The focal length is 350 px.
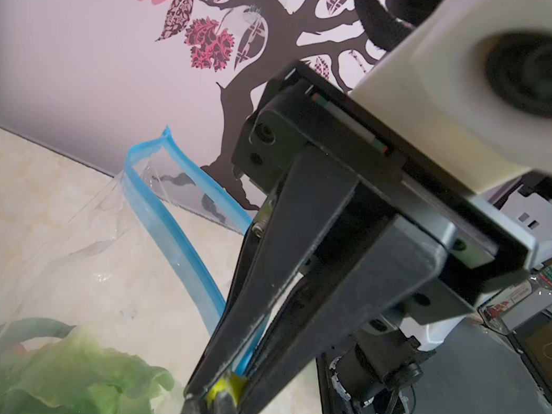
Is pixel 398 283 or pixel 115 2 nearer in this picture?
pixel 398 283

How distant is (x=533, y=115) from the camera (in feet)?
0.258

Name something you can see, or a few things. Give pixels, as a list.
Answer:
- zipper [174, 250]

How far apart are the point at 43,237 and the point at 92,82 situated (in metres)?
0.304

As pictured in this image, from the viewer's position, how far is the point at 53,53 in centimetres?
58.2

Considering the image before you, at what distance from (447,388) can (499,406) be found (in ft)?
0.375

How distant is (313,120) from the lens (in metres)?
0.121

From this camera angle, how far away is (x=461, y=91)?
0.082 meters

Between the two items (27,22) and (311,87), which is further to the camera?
(27,22)

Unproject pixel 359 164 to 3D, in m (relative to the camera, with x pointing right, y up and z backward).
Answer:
(0.025, 0.012, -0.119)

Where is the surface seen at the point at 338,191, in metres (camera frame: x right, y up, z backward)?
(0.018, 0.004, -0.114)

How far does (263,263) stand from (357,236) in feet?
0.130

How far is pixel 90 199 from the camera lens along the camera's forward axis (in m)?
0.565

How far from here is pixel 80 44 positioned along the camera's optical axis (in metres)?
0.579

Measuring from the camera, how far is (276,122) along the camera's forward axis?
120 millimetres

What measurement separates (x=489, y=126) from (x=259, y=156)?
0.295 ft

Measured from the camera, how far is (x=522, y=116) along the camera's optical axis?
80mm

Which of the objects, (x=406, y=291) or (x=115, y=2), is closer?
(x=406, y=291)
